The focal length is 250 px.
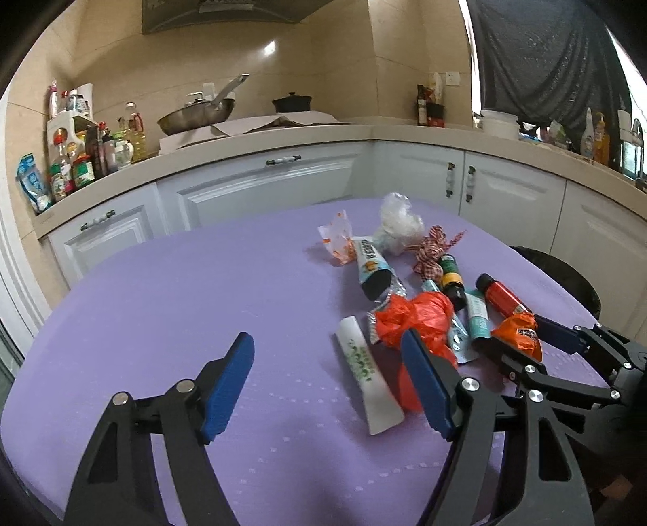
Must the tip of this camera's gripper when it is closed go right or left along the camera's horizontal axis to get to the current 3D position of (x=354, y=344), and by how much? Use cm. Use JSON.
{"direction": "right", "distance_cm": 2.0}

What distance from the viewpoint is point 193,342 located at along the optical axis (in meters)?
0.194

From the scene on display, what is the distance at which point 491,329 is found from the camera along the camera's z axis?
0.183m

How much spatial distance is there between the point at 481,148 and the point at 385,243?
1.884 ft

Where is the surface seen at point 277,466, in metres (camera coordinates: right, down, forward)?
(-0.029, 0.112, 0.109)

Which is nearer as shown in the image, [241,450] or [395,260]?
[241,450]

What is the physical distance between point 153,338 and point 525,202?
857 mm

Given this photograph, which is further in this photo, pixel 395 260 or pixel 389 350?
pixel 395 260

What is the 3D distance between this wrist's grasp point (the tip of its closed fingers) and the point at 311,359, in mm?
59

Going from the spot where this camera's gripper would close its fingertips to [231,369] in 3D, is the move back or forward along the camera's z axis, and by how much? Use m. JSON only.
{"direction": "back", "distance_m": 0.045}

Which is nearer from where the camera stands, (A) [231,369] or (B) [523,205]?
(A) [231,369]

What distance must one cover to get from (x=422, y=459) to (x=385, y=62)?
1309 millimetres

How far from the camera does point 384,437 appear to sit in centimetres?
12.2

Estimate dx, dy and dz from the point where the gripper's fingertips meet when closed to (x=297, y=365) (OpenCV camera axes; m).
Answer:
(-0.021, 0.035, 0.044)

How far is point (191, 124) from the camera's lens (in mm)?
665

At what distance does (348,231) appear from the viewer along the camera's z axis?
12.11 inches

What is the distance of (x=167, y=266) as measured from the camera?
32.2cm

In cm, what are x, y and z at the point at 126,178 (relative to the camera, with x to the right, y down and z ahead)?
(-52.0, -24.2, 45.3)

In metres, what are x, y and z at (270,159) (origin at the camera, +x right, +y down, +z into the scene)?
(-0.175, -0.349, 0.702)

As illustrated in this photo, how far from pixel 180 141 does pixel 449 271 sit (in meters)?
0.835

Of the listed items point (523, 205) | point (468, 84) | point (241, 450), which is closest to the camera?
point (241, 450)

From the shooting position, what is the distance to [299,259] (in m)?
0.309

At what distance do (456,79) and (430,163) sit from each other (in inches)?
28.95

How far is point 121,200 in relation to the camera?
0.467 meters

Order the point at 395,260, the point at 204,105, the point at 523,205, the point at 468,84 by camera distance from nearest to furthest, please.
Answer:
the point at 395,260 < the point at 523,205 < the point at 204,105 < the point at 468,84

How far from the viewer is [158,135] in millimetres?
814

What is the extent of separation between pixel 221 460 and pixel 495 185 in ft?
2.747
